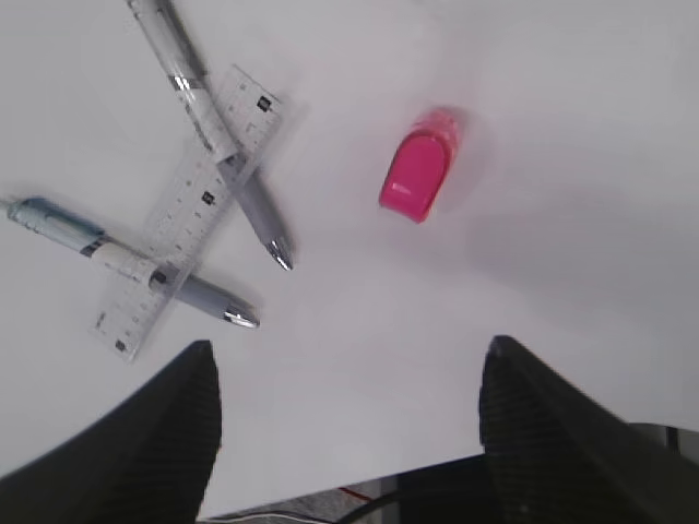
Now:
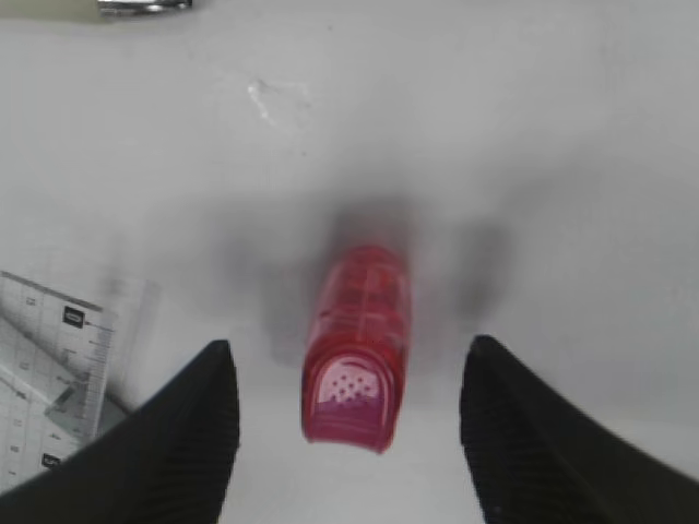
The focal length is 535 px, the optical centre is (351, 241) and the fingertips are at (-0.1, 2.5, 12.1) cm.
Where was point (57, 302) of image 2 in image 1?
[258, 92]
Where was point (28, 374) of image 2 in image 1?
[220, 134]
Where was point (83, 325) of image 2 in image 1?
[267, 110]
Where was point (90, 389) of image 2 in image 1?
[253, 153]
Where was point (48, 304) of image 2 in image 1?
[252, 91]
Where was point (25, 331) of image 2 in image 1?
[231, 105]
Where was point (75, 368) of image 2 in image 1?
[251, 137]
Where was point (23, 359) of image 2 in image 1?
[221, 123]
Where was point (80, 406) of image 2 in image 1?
[242, 164]
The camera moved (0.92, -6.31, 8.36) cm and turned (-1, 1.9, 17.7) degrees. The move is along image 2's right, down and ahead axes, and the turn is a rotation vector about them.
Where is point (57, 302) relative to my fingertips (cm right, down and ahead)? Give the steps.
Same point in image 1: (258, 92)
Lens distortion: small
Corrected for the turn = (258, 92) rotated by (1, -1.9, -17.7) degrees = (196, 119)
Parallax in y = 119 - 302 = -183 px
Pixels from centre = 119 - 241 = -122 px
Depth = (focal length * move down - pixels from centre * move ahead) / parallax = (535 * (-6.31) - (-122) * 8.36) / (-183) = (-3375.85 - (-1019.92)) / (-183) = -2355.93 / (-183) = 12.9 cm
Right of the camera = (x - centre x) * depth / focal length = (57 - 351) * 12.9 / 535 = -7.1 cm
Down from the camera = (y - centre y) * depth / focal length = (302 - 241) * 12.9 / 535 = 1.5 cm
From the fingertips = (right, down, depth) - fingertips = (-7.1, 1.5, 12.9) - (-0.1, 2.5, 12.1) = (-7.0, -1.0, 0.8) cm
Is that point where the fingertips would close? no
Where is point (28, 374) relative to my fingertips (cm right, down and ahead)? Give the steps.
Same point in image 1: (220, 134)
Lens distortion: small
Corrected for the turn = (220, 134) rotated by (1, -1.9, -17.7) degrees = (173, 172)
Parallax in y = 172 - 374 = -202 px
Pixels from centre = 172 - 241 = -69 px
Depth = (focal length * move down - pixels from centre * move ahead) / parallax = (535 * (-6.31) - (-69) * 8.36) / (-202) = (-3375.85 - (-576.84)) / (-202) = -2799.01 / (-202) = 13.9 cm
Right of the camera = (x - centre x) * depth / focal length = (28 - 351) * 13.9 / 535 = -8.4 cm
Down from the camera = (y - centre y) * depth / focal length = (374 - 241) * 13.9 / 535 = 3.5 cm
From the fingertips = (right, down, depth) - fingertips = (-8.4, 3.5, 13.9) - (-0.1, 2.5, 12.1) = (-8.3, 1.0, 1.8) cm
Is that point where the fingertips would close? no
